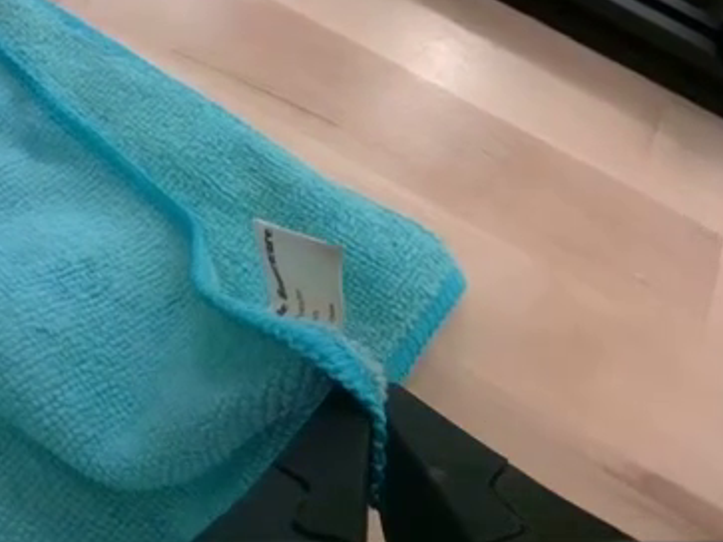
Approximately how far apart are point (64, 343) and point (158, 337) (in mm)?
20

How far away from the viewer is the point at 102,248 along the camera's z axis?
0.157m

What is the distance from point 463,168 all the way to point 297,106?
0.183 feet

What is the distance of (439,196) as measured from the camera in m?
0.202

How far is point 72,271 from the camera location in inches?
5.90

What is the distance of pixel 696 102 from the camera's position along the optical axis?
0.248 meters

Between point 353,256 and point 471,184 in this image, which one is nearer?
point 353,256

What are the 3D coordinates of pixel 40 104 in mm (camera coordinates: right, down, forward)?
(-89, -46, 175)

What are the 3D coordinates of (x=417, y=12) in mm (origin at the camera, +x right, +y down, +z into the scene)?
(19, -92, 236)

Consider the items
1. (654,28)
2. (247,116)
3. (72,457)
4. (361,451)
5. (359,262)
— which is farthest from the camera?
(654,28)

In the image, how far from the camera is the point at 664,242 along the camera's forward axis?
0.706 feet

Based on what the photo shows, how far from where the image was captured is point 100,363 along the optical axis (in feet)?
0.460

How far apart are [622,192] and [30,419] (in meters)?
0.189

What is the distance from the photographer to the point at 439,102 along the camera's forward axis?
22.0 cm

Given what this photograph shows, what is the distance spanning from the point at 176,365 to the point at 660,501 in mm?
131

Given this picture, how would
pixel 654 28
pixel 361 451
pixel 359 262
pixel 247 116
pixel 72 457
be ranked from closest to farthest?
pixel 361 451, pixel 72 457, pixel 359 262, pixel 247 116, pixel 654 28

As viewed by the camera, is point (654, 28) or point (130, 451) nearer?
point (130, 451)

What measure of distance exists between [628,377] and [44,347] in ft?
0.509

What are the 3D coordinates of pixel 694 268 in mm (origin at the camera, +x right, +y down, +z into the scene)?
(106, -1, 213)

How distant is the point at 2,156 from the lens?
166mm

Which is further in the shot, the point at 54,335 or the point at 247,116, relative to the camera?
the point at 247,116

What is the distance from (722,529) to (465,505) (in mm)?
145

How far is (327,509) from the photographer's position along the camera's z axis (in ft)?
0.204
